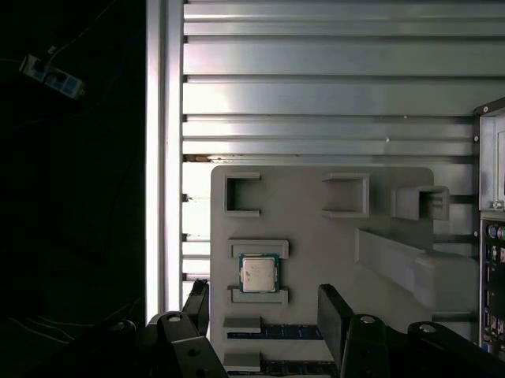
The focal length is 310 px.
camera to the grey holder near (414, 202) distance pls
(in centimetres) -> That's 26.6 centimetres.
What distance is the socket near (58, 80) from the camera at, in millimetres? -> Approximately 1149 millimetres.
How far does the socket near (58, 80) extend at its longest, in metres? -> Approximately 0.256 metres.
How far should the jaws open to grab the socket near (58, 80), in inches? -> About 2.9 inches across.
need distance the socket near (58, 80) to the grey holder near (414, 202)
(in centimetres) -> Best guess: 130.2 centimetres.
